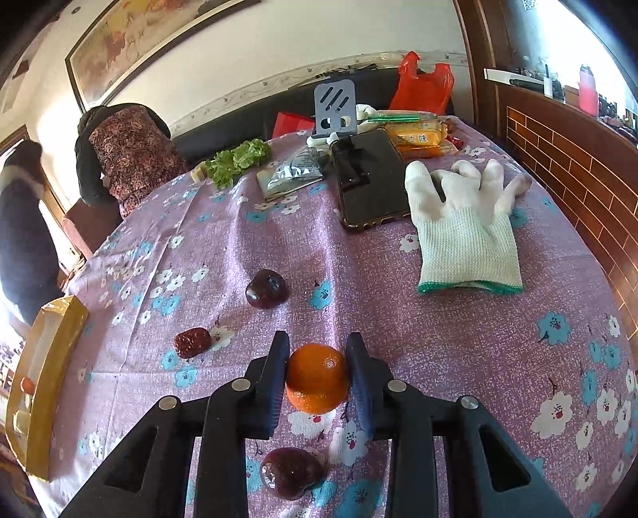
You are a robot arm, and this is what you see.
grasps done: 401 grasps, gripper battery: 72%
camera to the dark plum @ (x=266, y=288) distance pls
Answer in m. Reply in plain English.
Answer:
The depth of the dark plum @ (x=266, y=288) is 0.168 metres.
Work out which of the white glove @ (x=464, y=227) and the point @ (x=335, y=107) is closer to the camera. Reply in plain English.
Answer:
Between the white glove @ (x=464, y=227) and the point @ (x=335, y=107), the lens is nearest to the white glove.
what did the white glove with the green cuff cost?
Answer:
Can't tell the glove's price from a photo.
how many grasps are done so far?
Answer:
401 grasps are done.
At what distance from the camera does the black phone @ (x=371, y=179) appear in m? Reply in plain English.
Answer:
In camera coordinates, the black phone @ (x=371, y=179) has a depth of 0.226 metres.
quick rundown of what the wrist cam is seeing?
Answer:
Indoor scene with the black gripper jaws around an orange fruit at the front. Behind it are dark round fruits, a wrinkled reddish-brown item, a white work glove, a flat black object, leafy greens, a slotted spatula and some bags. Two people are off to the left in the background, and there's a brick-pattern wall on the right.
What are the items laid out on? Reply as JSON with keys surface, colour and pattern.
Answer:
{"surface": "cloth-covered table", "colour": "purple", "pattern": "white and blue flowers"}
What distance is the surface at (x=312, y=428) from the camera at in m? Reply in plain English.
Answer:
The z-distance from the camera to the surface at (x=312, y=428) is 0.112 metres.
